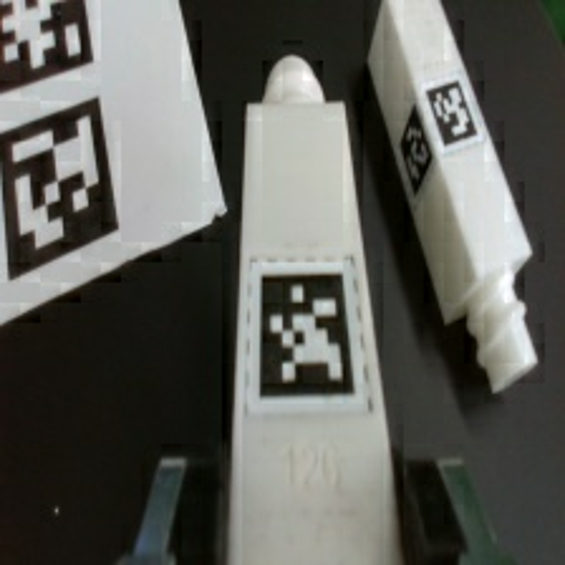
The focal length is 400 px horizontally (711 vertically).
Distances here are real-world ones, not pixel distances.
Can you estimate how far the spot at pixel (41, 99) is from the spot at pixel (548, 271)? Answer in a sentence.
Taking depth into account, the spot at pixel (548, 271) and the spot at pixel (41, 99) are 0.273 m apart.
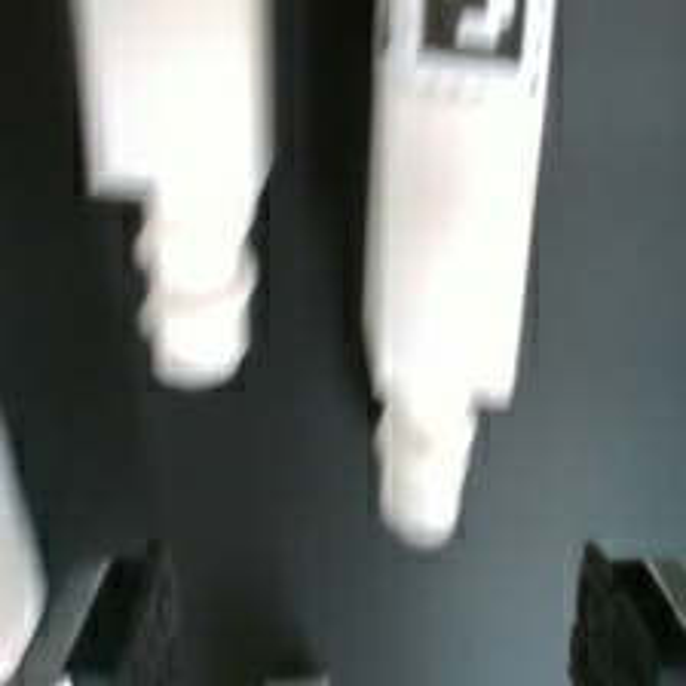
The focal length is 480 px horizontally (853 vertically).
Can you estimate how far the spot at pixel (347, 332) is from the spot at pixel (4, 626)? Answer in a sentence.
Taking depth into account, the spot at pixel (4, 626) and the spot at pixel (347, 332) are 0.114 m apart.
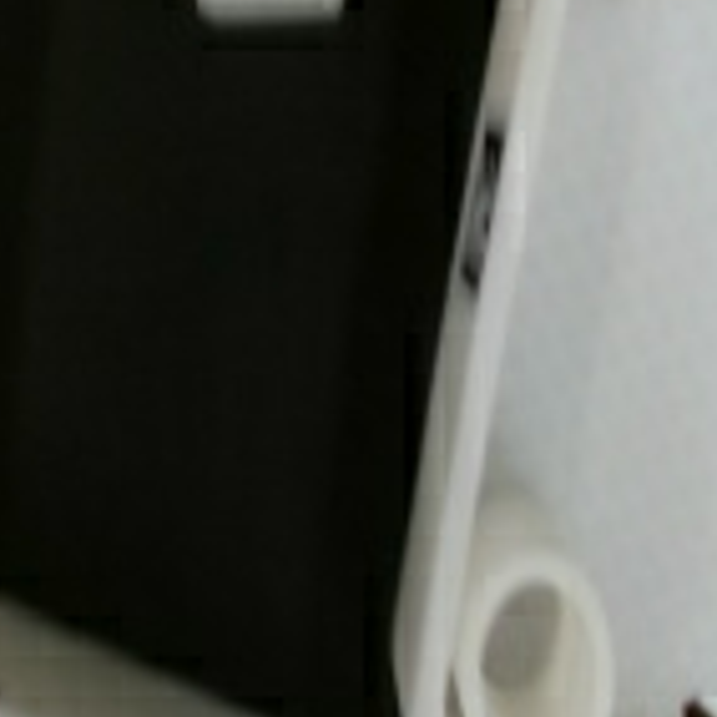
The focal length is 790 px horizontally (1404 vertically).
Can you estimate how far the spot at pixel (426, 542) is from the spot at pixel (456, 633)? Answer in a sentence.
Taking depth into account, the spot at pixel (456, 633) and the spot at pixel (426, 542) are 0.014 m apart.
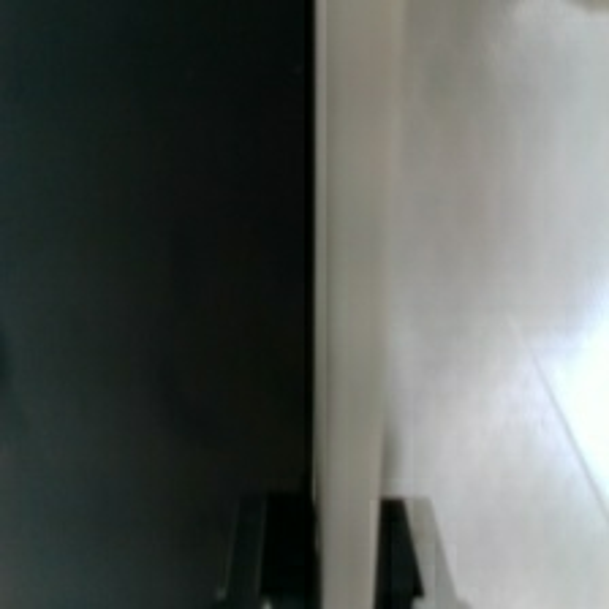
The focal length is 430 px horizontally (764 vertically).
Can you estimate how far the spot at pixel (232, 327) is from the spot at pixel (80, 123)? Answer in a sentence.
Taking depth into account, the spot at pixel (80, 123) and the spot at pixel (232, 327) are 0.051 m apart.
